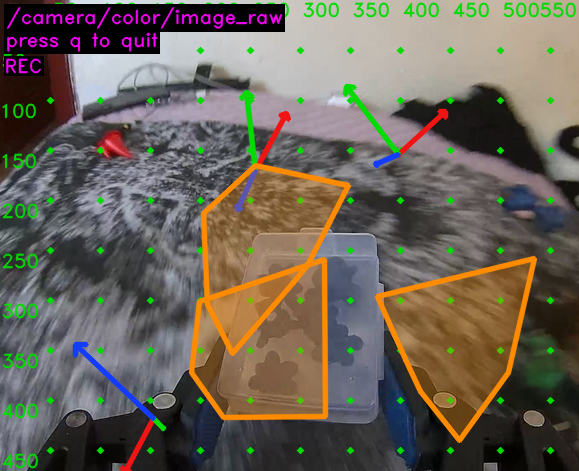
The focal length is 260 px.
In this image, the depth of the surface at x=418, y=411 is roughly 6 cm.
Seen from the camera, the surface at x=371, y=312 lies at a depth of 10 cm.
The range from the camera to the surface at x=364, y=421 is 8 cm.
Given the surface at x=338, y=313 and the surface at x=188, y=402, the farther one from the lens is the surface at x=338, y=313.
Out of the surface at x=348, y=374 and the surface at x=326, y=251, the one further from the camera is the surface at x=326, y=251.
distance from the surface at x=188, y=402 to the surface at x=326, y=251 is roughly 8 cm
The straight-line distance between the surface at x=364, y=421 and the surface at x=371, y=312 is 4 cm.
